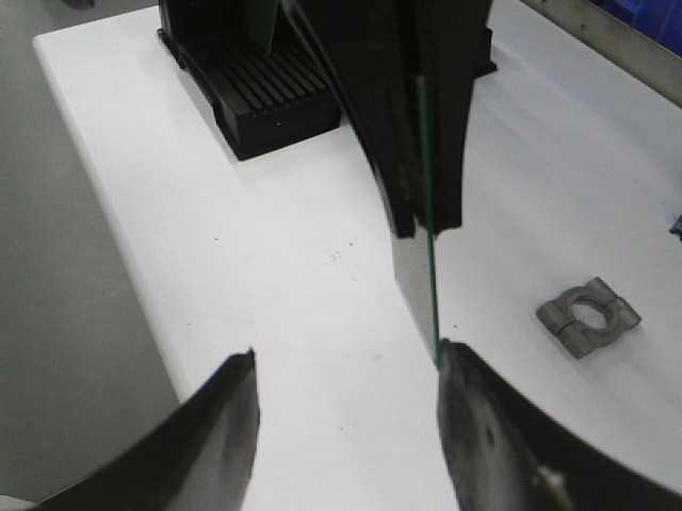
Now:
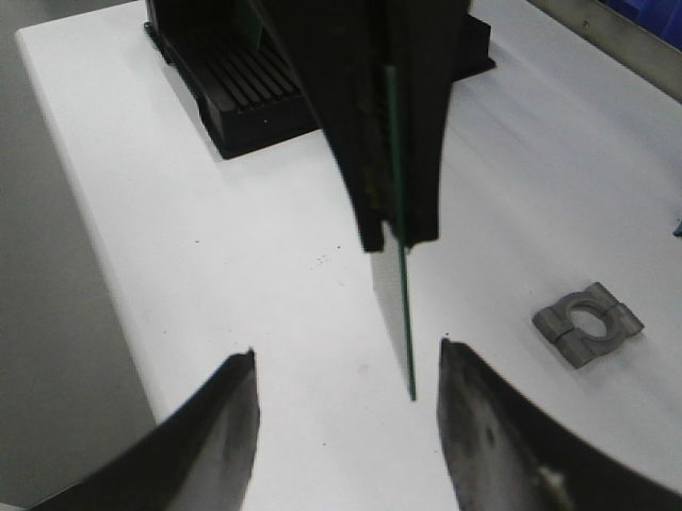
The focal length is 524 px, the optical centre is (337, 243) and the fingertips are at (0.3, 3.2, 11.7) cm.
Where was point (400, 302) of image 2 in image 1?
[427, 286]
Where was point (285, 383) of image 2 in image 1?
[302, 373]
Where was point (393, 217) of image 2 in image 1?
[423, 207]
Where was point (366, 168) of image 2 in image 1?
[400, 165]
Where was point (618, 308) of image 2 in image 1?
[617, 301]
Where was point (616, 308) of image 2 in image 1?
[615, 301]
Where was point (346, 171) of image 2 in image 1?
[383, 168]
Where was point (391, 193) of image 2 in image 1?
[421, 186]
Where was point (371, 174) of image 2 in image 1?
[404, 169]
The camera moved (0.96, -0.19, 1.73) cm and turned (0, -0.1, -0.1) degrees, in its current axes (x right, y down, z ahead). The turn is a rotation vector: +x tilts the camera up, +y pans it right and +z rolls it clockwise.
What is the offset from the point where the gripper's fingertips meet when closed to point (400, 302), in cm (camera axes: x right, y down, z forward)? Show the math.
Same point in image 1: (427, 286)
Lens distortion: small
Without the rotation = (427, 286) rotated by (0, 0.1, 0.1) degrees = (428, 286)
Shift in x = 428 - 400 = 28 px
Pixels from centre = 428 - 337 = 91 px
Depth = (focal length * move right - pixels from centre * move ahead) / shift = (524 * 0.96 - 91 * 1.73) / 28 = (503.04 - 157.43) / 28 = 345.61 / 28 = 12.3 cm
Right of the camera = (x - centre x) * depth / focal length = (400 - 337) * 12.3 / 524 = 1.5 cm
Down from the camera = (y - centre y) * depth / focal length = (302 - 243) * 12.3 / 524 = 1.4 cm
From the fingertips = (right, down, depth) - fingertips = (1.5, 1.4, 12.3) - (0.3, 3.2, 11.7) = (1.2, -1.8, 0.6) cm
Between the fingers? maybe
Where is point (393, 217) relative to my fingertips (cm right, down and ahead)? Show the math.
Same point in image 1: (423, 207)
Lens distortion: small
Without the rotation = (423, 207) rotated by (0, 0.1, 0.1) degrees = (424, 207)
Shift in x = 424 - 393 = 31 px
Pixels from centre = 424 - 337 = 87 px
Depth = (focal length * move right - pixels from centre * move ahead) / shift = (524 * 0.96 - 87 * 1.73) / 31 = (503.04 - 150.51) / 31 = 352.53 / 31 = 11.4 cm
Right of the camera = (x - centre x) * depth / focal length = (393 - 337) * 11.4 / 524 = 1.2 cm
Down from the camera = (y - centre y) * depth / focal length = (217 - 243) * 11.4 / 524 = -0.6 cm
From the fingertips = (right, down, depth) - fingertips = (1.2, -0.6, 11.4) - (0.3, 3.2, 11.7) = (0.9, -3.8, -0.3) cm
Between the fingers? no
